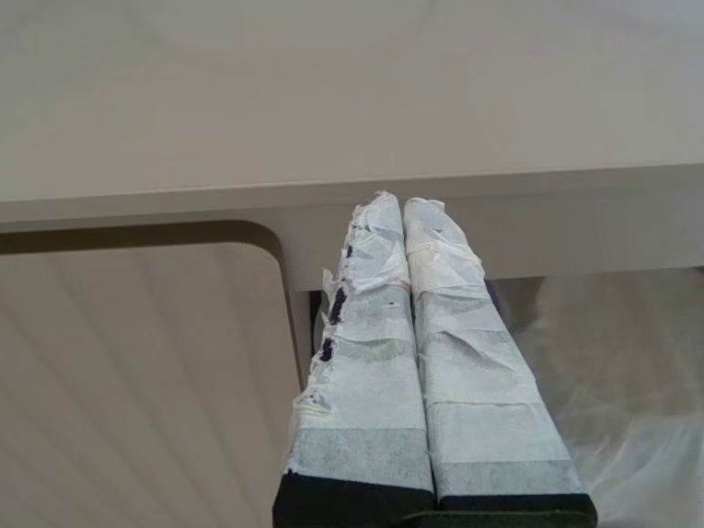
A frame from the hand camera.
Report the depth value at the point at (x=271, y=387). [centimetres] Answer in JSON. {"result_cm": 43}
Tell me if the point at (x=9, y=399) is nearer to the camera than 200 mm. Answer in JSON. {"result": false}
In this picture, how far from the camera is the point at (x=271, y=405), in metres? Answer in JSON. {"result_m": 0.45}
